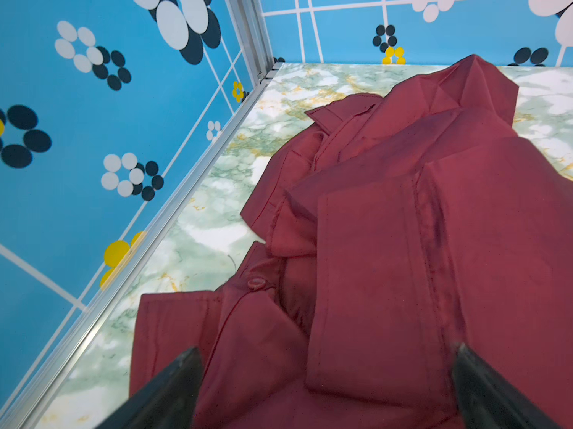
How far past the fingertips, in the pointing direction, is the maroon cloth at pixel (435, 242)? 4.5 centimetres.
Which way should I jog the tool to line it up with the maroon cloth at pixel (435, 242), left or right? Right.
